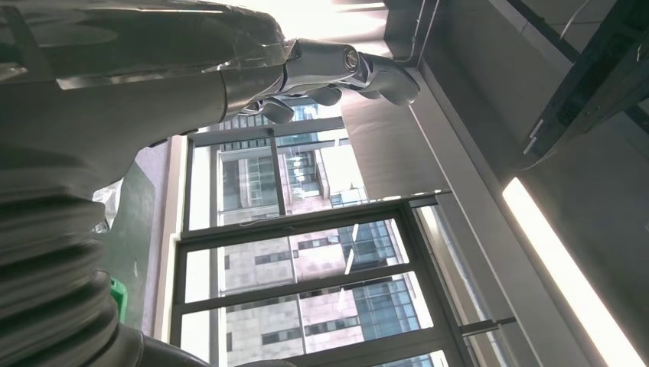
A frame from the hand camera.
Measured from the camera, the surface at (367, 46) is 2.8 m away.
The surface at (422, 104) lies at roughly 2.9 m from the camera.
